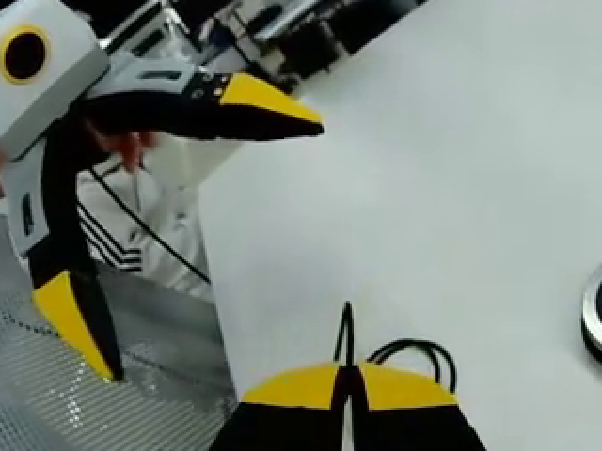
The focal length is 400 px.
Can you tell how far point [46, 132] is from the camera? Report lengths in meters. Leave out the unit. 0.174
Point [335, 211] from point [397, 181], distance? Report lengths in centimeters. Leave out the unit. 5.1
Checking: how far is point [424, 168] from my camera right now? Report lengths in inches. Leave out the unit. 9.9
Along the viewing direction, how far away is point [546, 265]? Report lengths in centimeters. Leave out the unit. 14.8
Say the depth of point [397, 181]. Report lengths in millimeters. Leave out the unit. 262
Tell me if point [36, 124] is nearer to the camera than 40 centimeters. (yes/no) yes
